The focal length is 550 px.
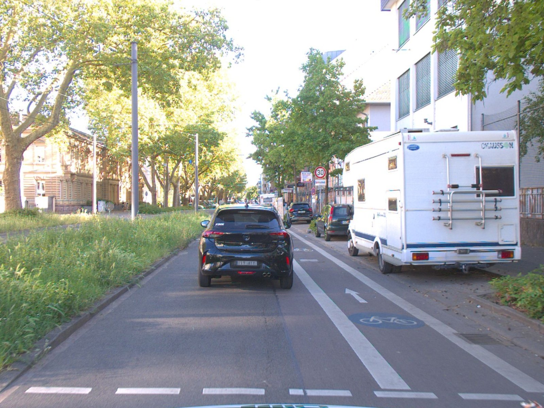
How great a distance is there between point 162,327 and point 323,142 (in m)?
21.7

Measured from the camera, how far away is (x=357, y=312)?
8234 millimetres

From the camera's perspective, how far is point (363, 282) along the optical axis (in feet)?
37.6

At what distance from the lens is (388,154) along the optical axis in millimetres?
11490

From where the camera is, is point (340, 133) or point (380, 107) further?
point (380, 107)

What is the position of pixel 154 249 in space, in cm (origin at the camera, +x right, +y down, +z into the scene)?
(-307, 113, 1419)

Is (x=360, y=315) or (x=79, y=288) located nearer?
(x=79, y=288)

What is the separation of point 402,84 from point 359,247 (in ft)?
60.9

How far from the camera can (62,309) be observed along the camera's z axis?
6.20 meters

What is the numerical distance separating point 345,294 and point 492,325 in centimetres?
304

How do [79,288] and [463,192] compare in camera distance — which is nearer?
[79,288]

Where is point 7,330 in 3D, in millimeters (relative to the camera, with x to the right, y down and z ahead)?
(-2670, 1217, 5467)

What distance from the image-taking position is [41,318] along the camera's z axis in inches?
239

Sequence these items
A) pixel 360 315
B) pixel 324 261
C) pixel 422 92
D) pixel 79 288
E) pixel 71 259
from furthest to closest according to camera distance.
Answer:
1. pixel 422 92
2. pixel 324 261
3. pixel 71 259
4. pixel 360 315
5. pixel 79 288

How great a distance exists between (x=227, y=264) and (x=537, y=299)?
448 centimetres

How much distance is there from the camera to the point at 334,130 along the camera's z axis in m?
27.6

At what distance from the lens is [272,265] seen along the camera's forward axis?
9.03 m

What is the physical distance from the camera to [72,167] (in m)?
72.7

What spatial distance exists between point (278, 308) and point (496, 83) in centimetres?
1350

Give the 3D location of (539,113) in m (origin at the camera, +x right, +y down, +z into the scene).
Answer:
(8.77, -2.82, 18.28)

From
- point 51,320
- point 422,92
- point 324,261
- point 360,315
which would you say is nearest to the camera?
point 51,320

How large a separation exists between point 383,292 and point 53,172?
66.0 m

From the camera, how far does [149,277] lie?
11.3 metres
